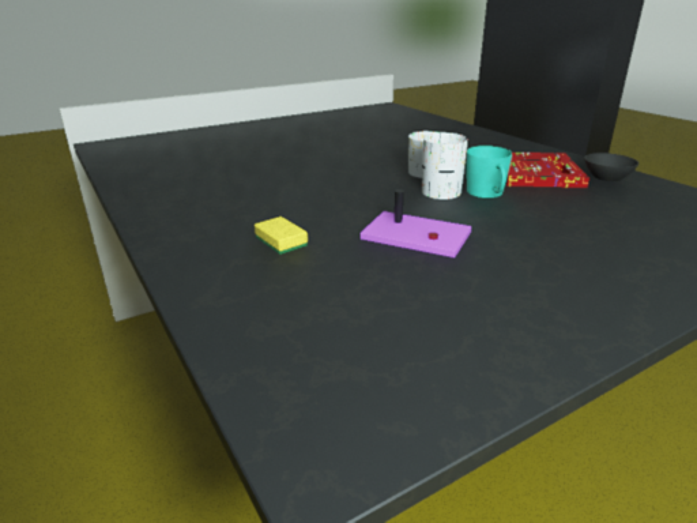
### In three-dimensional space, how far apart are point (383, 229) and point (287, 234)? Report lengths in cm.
18.4 cm

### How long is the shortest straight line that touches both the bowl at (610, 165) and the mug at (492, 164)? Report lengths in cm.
23.2 cm

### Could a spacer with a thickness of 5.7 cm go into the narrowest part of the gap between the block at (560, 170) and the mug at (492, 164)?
no

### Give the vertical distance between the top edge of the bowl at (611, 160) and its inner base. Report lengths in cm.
3.8 cm

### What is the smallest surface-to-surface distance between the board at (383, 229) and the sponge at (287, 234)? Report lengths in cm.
10.2 cm

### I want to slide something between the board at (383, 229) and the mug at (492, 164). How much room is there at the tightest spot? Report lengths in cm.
17.3 cm

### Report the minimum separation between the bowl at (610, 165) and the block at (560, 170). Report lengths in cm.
1.8 cm

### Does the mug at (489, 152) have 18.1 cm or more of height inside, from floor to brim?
no

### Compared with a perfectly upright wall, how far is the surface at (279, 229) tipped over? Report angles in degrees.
89 deg

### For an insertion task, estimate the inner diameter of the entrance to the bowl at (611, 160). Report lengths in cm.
11.5 cm

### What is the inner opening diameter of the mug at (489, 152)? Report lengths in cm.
9.5 cm

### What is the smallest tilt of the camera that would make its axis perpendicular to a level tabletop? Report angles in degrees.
62 deg

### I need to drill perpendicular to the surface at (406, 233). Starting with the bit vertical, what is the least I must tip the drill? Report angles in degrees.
0 deg

